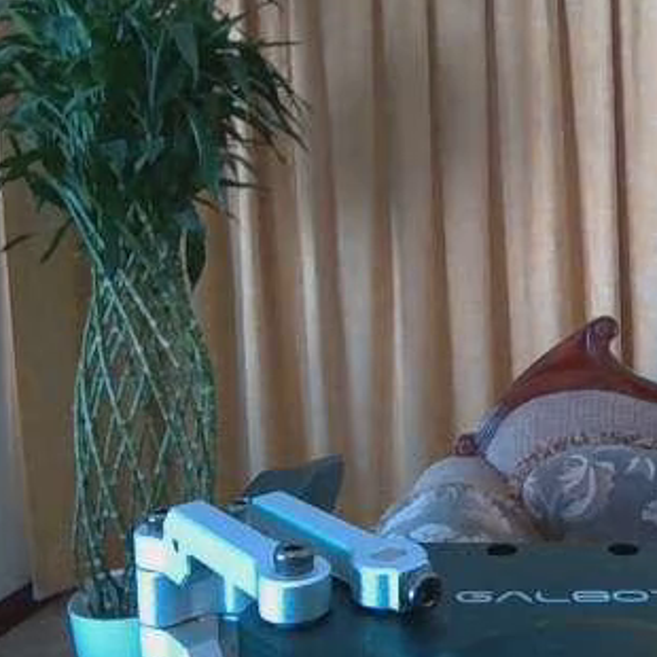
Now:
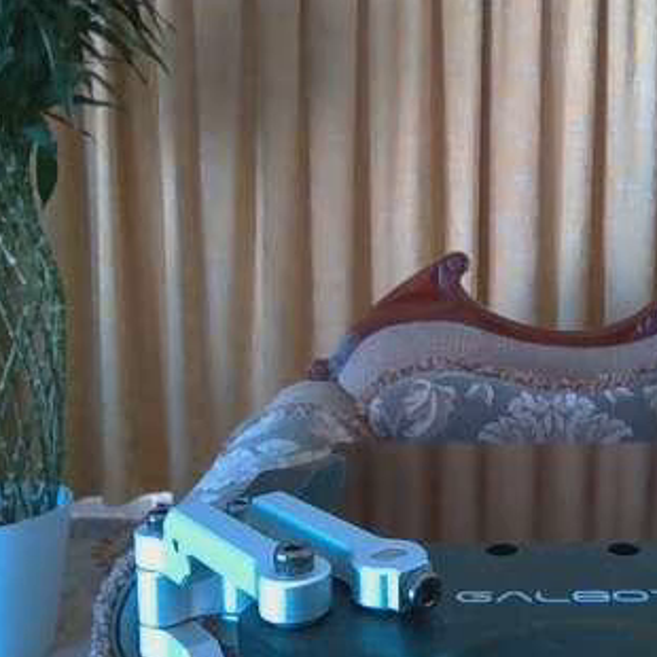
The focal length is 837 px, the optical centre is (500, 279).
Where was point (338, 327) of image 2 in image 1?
[479, 401]
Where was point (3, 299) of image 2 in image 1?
[157, 382]
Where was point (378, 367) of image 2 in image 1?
[529, 442]
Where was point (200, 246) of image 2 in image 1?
[339, 321]
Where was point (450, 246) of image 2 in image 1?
[593, 311]
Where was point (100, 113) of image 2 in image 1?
[244, 195]
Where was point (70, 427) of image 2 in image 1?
hidden
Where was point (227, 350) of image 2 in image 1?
[369, 424]
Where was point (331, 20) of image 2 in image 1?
[460, 87]
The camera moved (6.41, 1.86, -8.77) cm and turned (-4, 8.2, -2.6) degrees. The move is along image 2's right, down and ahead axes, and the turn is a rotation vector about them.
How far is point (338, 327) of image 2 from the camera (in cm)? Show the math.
Same point in image 1: (479, 401)
Lens distortion: small
With the camera's turn undone = (479, 401) rotated by (4, -8.2, 2.6) degrees = (354, 339)
Parallax in x = 354 - 338 = 16 px
Pixels from centre = 354 - 500 = -146 px
Depth = (focal length · move right - pixels from centre · move ahead) / parallax = (837 · 6.41 - (-146) · (-8.77)) / 16 = (5365.17 - 1280.42) / 16 = 4084.75 / 16 = 255.3 cm
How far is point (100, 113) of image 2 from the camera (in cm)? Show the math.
Same point in image 1: (244, 195)
Lens distortion: small
With the camera's turn undone = (244, 195) rotated by (4, -8.2, 2.6) degrees = (108, 114)
Parallax in x = 108 - 100 = 8 px, too small to triangulate
Estimated depth ≈ 239.0 cm
